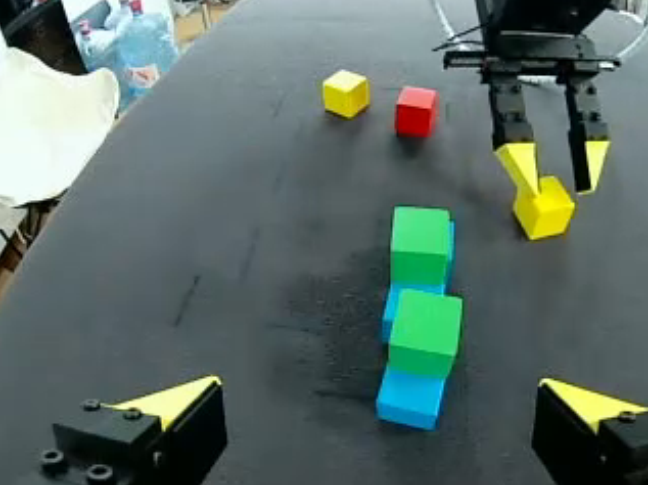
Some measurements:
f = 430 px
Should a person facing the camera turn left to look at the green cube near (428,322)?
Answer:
yes
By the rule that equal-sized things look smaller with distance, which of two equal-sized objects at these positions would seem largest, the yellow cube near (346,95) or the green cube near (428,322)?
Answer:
the green cube
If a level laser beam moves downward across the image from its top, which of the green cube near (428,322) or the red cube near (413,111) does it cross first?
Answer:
the red cube
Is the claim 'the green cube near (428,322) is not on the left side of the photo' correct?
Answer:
yes
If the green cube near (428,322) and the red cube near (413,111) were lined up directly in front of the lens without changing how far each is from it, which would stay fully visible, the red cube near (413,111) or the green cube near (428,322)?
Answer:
the green cube
